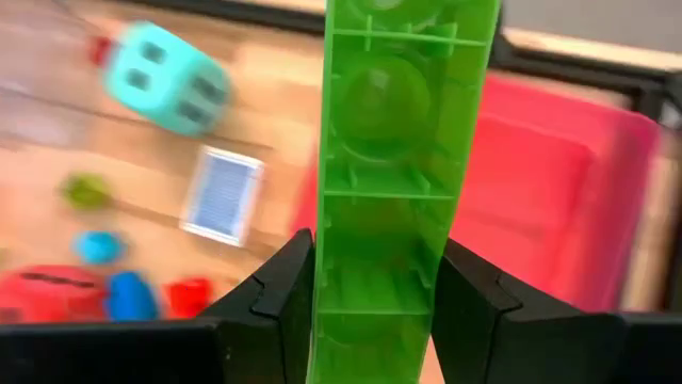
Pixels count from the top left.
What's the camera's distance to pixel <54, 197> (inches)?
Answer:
The depth is 16.1 in.
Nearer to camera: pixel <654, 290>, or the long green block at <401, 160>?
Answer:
Pretty sure it's the long green block at <401, 160>.
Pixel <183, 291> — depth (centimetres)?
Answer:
The camera is 34.7 cm from pixel <183, 291>.
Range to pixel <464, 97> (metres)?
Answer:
Close to 0.075 m.
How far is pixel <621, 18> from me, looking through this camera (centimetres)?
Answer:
The camera is 31.7 cm from pixel <621, 18>.
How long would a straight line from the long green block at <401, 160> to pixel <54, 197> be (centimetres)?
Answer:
~48.0 cm
